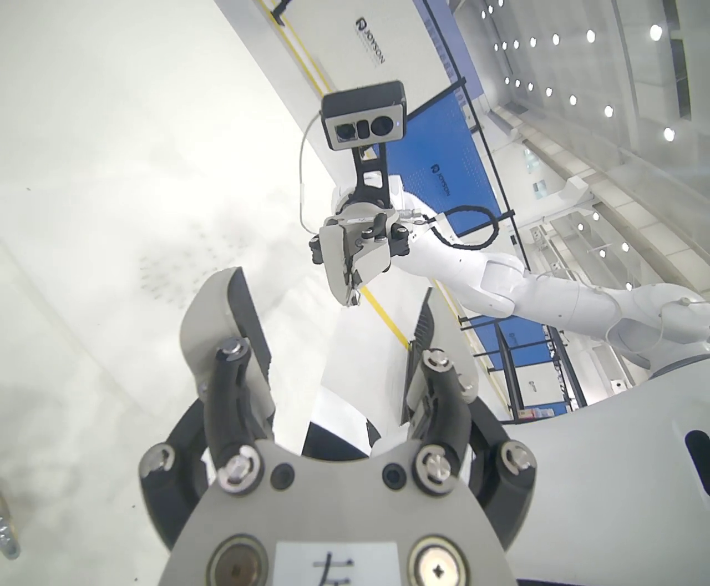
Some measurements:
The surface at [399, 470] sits 6.0cm from the camera.
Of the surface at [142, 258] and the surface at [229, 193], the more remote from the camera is the surface at [229, 193].
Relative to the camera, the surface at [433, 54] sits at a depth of 222.5cm.
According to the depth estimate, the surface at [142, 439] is 21.2cm from the camera.
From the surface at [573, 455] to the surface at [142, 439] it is 50.4cm.
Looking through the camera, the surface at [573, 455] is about 33.6cm away.
